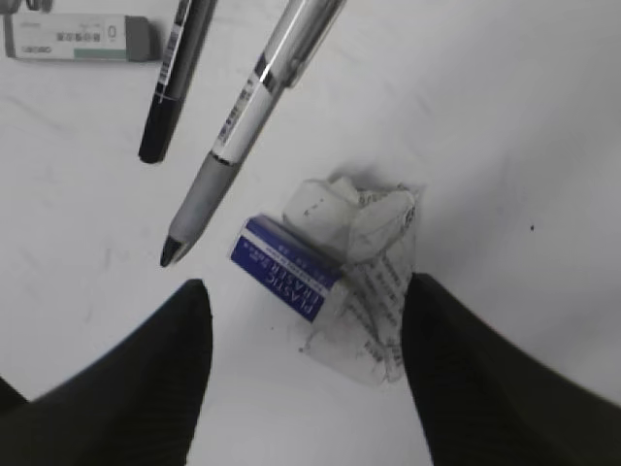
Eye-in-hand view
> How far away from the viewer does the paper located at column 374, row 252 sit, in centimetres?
16.7 centimetres
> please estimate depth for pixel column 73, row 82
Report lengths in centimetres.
18.5 centimetres
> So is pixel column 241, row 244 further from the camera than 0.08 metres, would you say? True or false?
true
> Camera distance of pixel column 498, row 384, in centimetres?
7.4 centimetres
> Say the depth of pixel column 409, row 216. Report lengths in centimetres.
17.9 centimetres
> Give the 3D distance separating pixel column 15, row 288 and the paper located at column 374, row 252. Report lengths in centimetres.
16.4 centimetres
